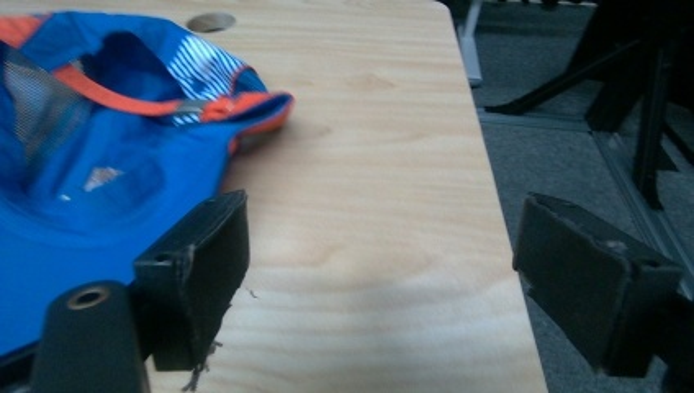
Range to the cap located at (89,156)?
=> 217mm or so.
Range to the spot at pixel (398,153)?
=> 237mm or so.
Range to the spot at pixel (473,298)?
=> 170mm or so.
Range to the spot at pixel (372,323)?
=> 161mm or so.
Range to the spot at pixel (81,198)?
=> 193mm or so.
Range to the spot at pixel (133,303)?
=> 62mm or so.
